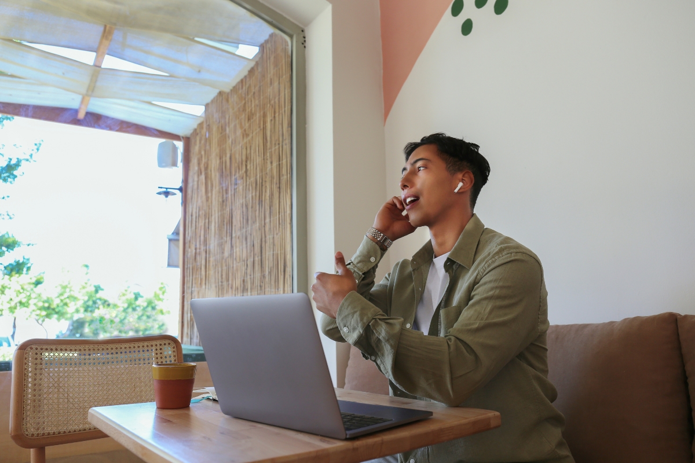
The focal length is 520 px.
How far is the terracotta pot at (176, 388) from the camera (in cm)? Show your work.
Edge pixels: (174, 362), (174, 408)
True size ≈ 8.9 cm
Apparent size = 408 − 362 = 46 px
Depth = focal length × true size / apparent size = 520 × 8.9 / 46 = 100.6 cm
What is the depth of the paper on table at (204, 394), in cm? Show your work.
Edge pixels: (190, 400), (217, 397)
True size ≈ 6.0 cm
Apparent size = √((217 − 190)² + (400 − 397)²) = 27 px
Depth = focal length × true size / apparent size = 520 × 6.0 / 27 = 115.6 cm
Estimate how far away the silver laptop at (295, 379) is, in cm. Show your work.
Edge pixels: (191, 302), (431, 415)
True size ≈ 41.2 cm
Apparent size = √((431 − 191)² + (415 − 302)²) = 265 px
Depth = focal length × true size / apparent size = 520 × 41.2 / 265 = 80.8 cm
